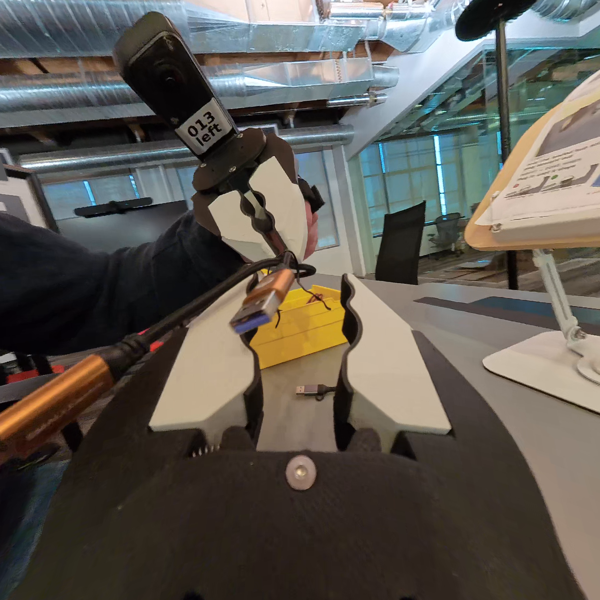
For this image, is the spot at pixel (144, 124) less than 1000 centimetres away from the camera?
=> Yes.
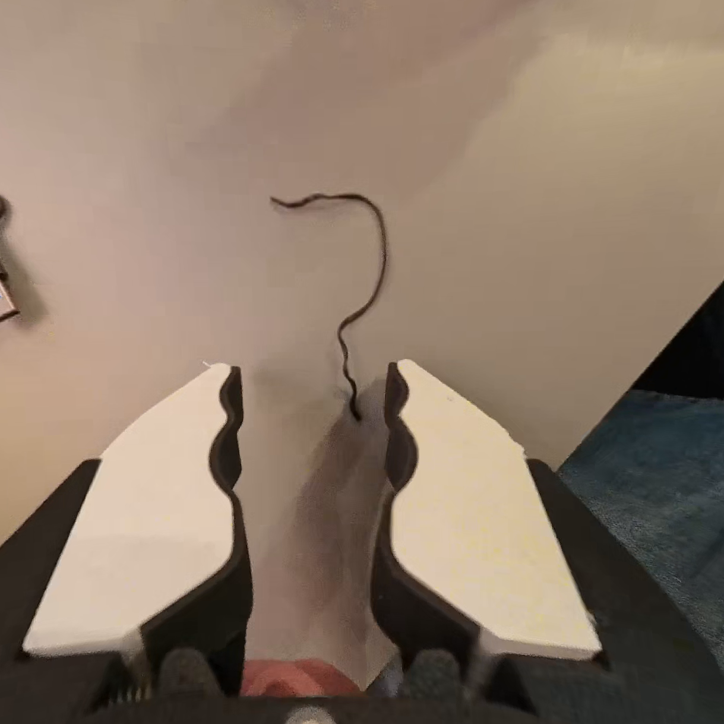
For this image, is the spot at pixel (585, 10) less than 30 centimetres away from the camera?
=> Yes.
